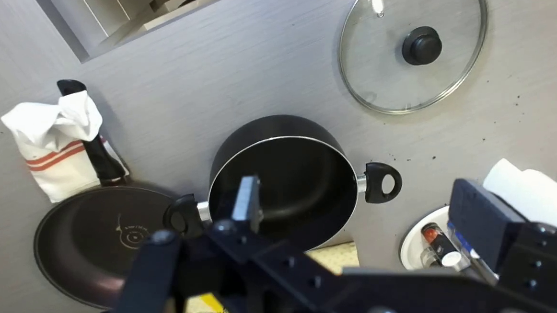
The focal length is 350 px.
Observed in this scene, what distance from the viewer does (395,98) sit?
61.8 cm

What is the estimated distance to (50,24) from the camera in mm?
499

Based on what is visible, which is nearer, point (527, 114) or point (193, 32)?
point (193, 32)

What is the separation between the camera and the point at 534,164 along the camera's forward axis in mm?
744

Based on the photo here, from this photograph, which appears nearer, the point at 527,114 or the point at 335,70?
the point at 335,70

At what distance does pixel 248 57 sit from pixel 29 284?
2.160 ft

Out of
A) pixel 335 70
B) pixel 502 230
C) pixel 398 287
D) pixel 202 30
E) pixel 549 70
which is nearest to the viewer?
pixel 398 287

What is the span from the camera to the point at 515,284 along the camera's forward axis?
0.275ft

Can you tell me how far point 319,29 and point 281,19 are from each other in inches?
2.44

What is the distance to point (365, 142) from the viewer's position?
663 mm

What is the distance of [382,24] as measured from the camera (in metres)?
0.549

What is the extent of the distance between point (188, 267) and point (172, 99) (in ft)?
1.650

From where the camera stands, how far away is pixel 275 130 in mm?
525

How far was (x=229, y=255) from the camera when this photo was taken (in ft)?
0.339

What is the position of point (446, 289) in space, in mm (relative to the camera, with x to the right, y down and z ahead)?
(40, 31, 82)

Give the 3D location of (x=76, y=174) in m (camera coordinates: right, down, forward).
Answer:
(-0.331, 0.029, 0.590)

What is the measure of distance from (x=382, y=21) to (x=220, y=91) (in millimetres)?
281

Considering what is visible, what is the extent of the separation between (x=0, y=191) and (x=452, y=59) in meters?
0.813

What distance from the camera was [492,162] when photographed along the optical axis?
2.383ft

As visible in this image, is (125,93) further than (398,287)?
Yes

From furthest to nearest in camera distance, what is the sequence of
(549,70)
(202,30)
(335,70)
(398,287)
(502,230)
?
(549,70)
(335,70)
(202,30)
(502,230)
(398,287)

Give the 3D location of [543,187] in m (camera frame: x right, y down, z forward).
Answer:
(0.513, 0.061, 0.668)

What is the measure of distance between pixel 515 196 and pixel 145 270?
2.564 feet
